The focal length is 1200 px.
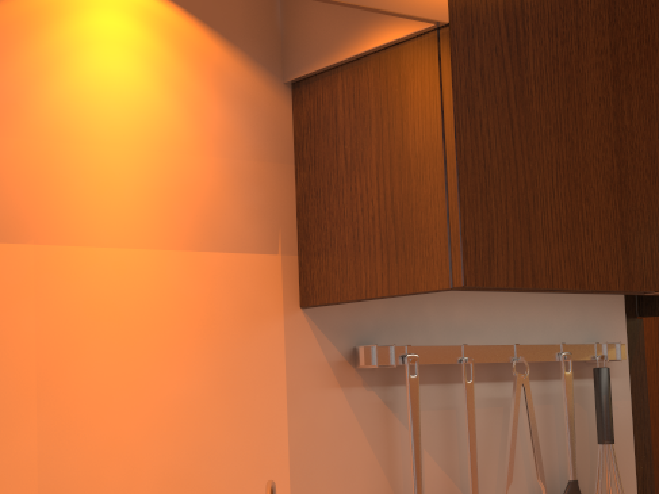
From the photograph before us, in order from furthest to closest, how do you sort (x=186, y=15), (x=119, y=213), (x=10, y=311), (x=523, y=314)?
(x=523, y=314)
(x=186, y=15)
(x=119, y=213)
(x=10, y=311)

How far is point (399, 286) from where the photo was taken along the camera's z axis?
1.44 m

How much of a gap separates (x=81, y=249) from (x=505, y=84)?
1.77ft

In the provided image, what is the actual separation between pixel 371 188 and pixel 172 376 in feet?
1.11

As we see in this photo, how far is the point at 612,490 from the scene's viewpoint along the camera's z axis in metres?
1.94

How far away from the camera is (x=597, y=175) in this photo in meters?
1.53

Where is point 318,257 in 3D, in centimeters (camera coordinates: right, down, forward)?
(-1, 1, 157)

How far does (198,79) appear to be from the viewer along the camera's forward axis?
1.54 m

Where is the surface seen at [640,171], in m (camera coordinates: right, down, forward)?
(0.40, -0.10, 1.59)

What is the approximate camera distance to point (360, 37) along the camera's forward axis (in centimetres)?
150

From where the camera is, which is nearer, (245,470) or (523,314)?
(245,470)

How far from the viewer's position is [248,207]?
1.56 meters

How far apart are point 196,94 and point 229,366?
35cm

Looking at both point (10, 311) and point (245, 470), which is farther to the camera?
point (245, 470)

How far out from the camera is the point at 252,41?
1600 mm

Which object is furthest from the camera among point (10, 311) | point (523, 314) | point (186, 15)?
point (523, 314)

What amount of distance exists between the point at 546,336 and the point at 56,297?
833 mm

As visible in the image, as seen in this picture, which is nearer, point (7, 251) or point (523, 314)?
point (7, 251)

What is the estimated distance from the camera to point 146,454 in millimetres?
1430

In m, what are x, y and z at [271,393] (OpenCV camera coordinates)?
(-0.08, 0.19, 1.55)

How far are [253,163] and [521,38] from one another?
0.38 m

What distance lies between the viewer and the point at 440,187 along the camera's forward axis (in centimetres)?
140

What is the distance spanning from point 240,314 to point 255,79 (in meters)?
0.32
